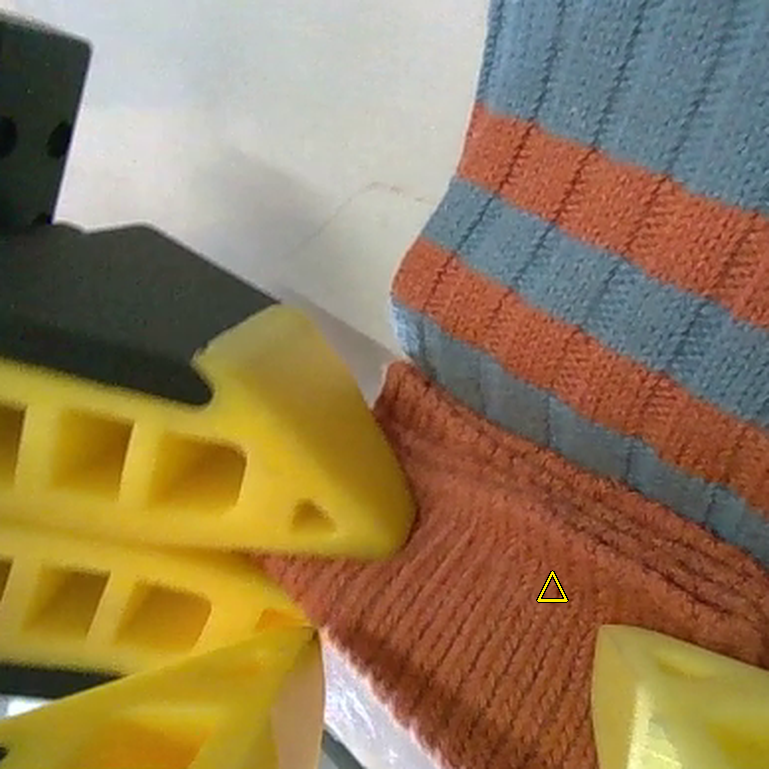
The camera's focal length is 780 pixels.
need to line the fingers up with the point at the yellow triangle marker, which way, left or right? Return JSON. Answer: {"estimate": "right"}
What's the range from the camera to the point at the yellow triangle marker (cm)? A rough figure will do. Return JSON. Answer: {"estimate_cm": 10}
